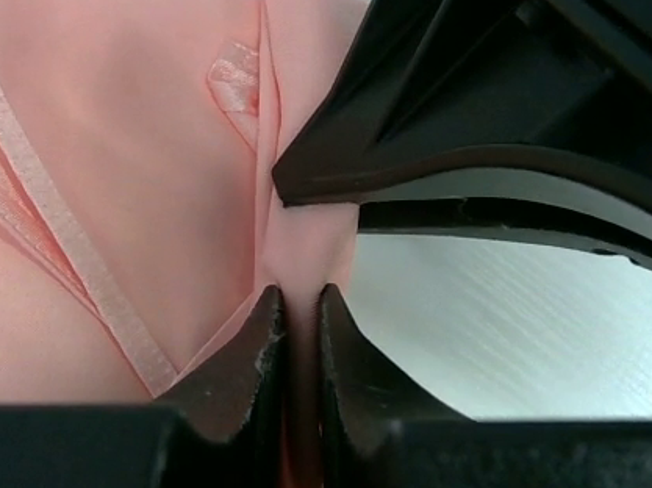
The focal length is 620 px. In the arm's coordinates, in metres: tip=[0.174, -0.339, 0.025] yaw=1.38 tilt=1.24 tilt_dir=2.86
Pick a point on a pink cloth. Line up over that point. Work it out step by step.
Pink cloth: pixel (39, 135)
Where the gripper would land: (297, 300)
Error right in the picture ≈ -0.068 m
Error up in the picture ≈ 0.045 m
Picture right, in the arm's axes = (cos(yaw), sin(yaw)) = (cos(1.38), sin(1.38)) = (0.190, 0.982)
Picture up, in the arm's axes = (-sin(yaw), cos(yaw)) = (-0.982, 0.190)
Move = error right * picture right + error up * picture up = -0.068 * (0.190, 0.982) + 0.045 * (-0.982, 0.190) = (-0.057, -0.058) m
Goal = tip + move = (0.174, -0.339) + (-0.057, -0.058) = (0.117, -0.397) m
Distance to move = sqrt((-0.057)^2 + (-0.058)^2) = 0.081 m
Lined up before moving (within 0.02 m)? 0.081 >= 0.02, so no
